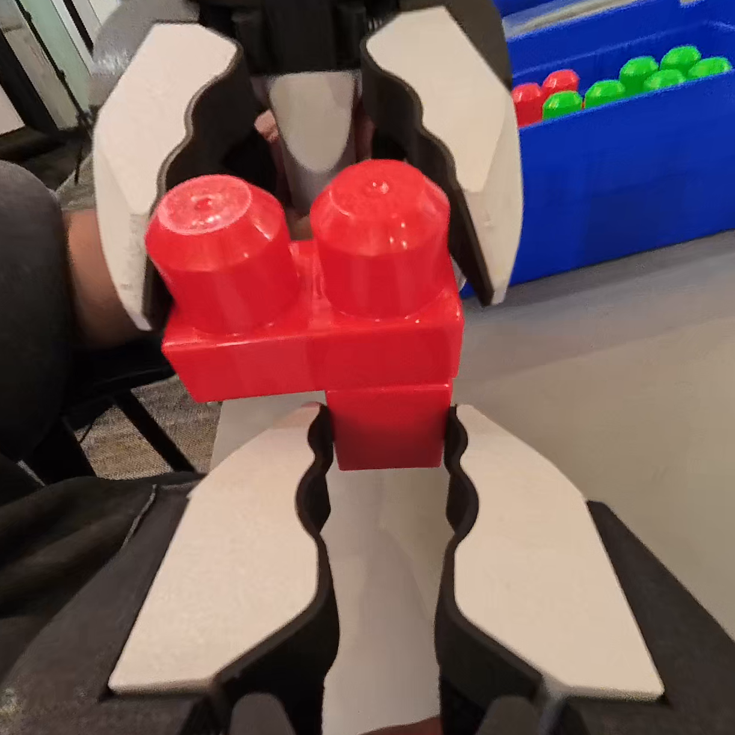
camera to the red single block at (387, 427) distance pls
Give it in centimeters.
12.6cm
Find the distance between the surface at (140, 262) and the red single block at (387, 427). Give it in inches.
2.6in
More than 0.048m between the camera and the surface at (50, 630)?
yes
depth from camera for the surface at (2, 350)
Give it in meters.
0.339m
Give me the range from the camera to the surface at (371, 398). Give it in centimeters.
11.9cm
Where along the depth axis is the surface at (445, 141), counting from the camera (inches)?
4.7in
